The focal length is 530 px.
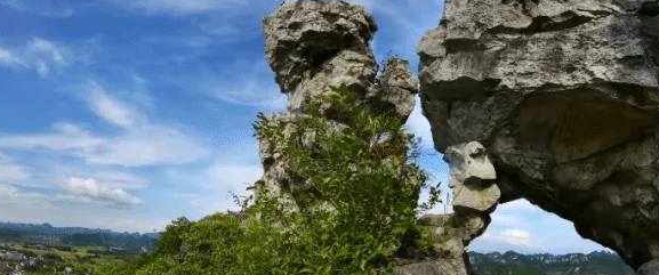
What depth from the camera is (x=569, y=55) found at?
17897mm

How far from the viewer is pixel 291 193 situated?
15352 mm

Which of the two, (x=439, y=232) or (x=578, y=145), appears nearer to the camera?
(x=439, y=232)

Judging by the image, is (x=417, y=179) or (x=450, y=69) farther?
(x=450, y=69)

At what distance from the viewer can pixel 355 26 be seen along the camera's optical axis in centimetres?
2059

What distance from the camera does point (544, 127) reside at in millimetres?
19543

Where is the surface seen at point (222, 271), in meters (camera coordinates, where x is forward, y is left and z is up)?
(14.27, 2.99, -3.67)

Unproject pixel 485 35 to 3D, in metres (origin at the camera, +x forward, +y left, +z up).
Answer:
(18.70, -5.04, 3.35)

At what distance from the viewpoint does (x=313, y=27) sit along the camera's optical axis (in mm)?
20340

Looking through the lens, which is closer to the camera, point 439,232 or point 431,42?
point 439,232

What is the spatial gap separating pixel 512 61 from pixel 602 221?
26.4 ft

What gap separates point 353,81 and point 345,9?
340 cm

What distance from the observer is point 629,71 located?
17.5 metres

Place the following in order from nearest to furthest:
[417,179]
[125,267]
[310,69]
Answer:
1. [417,179]
2. [125,267]
3. [310,69]

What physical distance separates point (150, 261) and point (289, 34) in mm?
10002

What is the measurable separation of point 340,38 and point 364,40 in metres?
1.07

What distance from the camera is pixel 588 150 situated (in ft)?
64.6

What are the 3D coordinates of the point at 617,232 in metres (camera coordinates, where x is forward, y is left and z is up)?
(21.78, -10.71, -3.63)

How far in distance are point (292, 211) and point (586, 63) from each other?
34.3 feet

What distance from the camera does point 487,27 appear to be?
18701mm

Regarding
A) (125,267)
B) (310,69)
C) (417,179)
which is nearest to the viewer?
(417,179)

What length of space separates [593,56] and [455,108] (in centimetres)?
452

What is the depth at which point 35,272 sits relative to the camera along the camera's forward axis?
1572 cm
